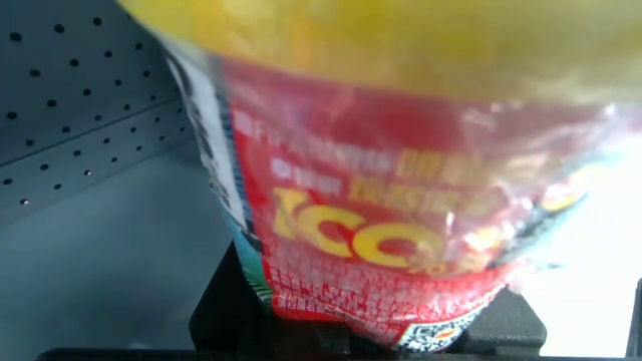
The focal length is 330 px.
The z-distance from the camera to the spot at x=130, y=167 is 33.7 centimeters.
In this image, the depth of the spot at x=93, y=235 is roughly 28.0 centimeters.
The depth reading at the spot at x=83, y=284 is 25.1 centimeters.
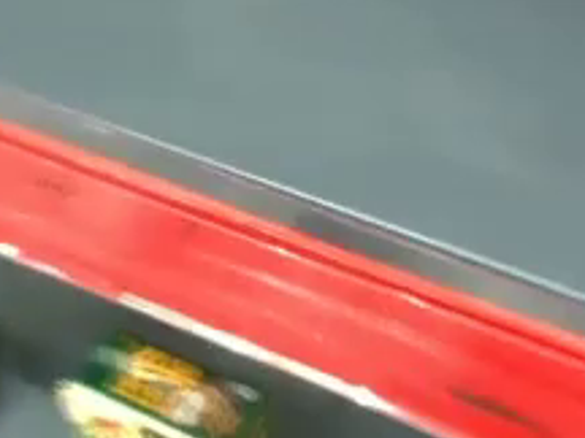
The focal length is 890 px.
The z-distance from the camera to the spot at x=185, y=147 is 26.1 centimeters.
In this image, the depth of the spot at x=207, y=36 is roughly 29.5 centimeters.
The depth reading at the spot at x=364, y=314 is 25.1 centimeters.
